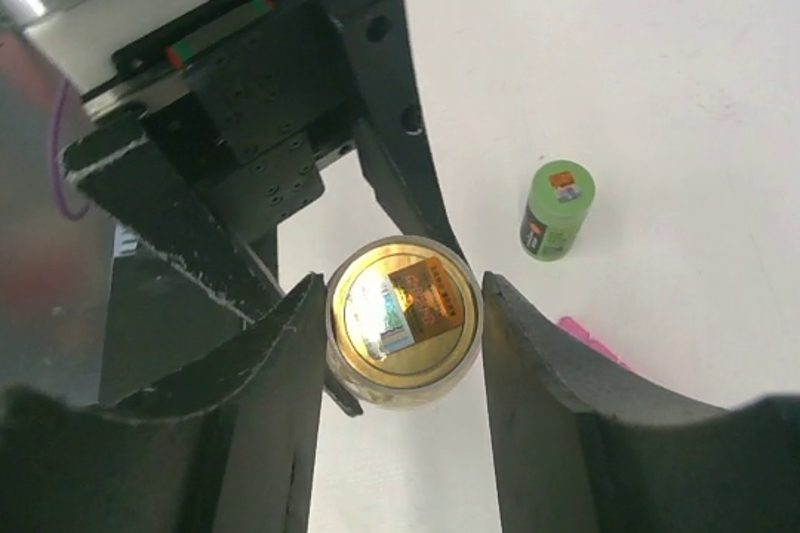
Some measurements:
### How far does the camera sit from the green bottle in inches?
17.5

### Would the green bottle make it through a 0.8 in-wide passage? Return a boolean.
false

